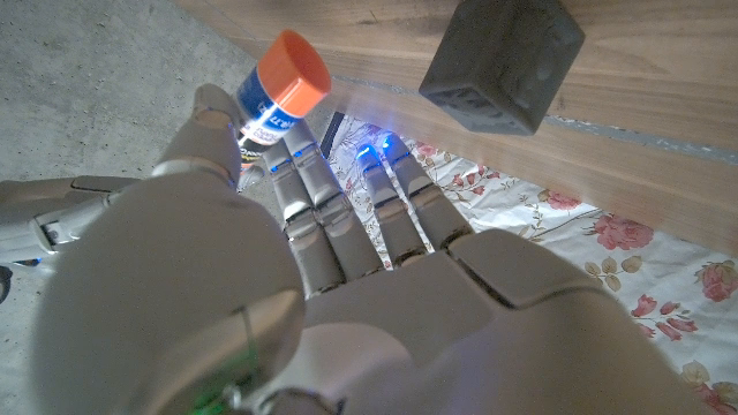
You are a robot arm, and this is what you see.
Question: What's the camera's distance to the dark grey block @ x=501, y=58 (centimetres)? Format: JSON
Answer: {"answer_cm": 12.8}

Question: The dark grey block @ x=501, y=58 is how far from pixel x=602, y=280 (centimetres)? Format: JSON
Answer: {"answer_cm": 40.8}

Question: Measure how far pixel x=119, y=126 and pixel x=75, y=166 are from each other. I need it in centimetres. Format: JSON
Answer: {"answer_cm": 12.1}

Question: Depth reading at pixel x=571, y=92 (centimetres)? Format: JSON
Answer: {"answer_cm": 18.6}

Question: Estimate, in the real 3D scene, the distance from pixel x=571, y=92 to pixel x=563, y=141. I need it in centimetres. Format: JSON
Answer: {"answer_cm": 9.0}

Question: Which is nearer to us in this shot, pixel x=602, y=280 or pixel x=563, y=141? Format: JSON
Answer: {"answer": "pixel x=563, y=141"}

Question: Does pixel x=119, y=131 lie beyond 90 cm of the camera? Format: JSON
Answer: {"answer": false}

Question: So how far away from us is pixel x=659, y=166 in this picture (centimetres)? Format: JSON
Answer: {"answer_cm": 21.6}

